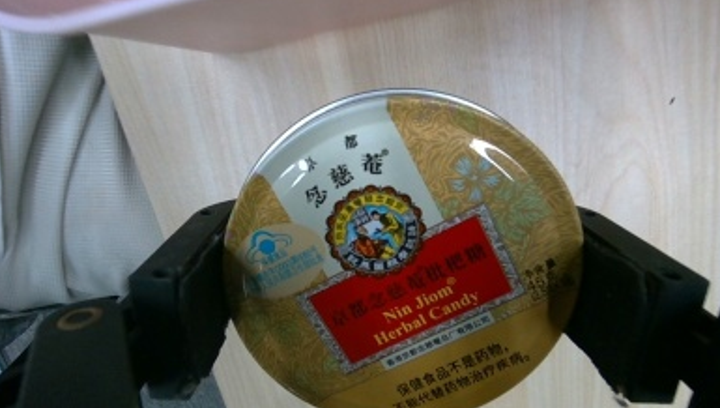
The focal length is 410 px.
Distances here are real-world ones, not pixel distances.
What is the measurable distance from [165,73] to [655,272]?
21.1 centimetres

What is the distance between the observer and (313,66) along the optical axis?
19.9cm

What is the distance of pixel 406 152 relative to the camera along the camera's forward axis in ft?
0.216

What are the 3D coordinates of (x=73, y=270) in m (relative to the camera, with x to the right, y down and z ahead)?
(-0.225, 0.052, 0.315)

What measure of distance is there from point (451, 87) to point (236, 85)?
0.108 meters

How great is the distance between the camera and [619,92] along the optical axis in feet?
0.674

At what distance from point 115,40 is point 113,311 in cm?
18.4

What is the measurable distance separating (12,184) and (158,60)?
0.532 ft

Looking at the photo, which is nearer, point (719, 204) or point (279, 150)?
point (279, 150)

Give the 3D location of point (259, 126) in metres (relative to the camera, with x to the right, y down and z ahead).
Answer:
(-0.052, -0.040, 0.207)

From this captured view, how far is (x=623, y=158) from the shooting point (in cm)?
21.5

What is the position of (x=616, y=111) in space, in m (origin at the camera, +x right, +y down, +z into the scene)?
(0.131, -0.047, 0.208)

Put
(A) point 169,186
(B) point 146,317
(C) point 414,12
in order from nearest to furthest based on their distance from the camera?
(B) point 146,317, (C) point 414,12, (A) point 169,186

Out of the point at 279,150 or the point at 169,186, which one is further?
the point at 169,186

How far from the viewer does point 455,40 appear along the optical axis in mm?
197

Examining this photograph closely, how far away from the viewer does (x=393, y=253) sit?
7.1cm

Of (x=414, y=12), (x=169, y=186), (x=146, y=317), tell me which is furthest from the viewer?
(x=169, y=186)

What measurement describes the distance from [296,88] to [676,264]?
0.570 feet

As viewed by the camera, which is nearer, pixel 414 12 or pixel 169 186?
pixel 414 12

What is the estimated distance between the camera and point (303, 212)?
69mm

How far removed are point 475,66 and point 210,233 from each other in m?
0.168

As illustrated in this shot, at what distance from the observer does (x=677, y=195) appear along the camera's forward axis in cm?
22.2

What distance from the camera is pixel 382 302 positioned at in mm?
74
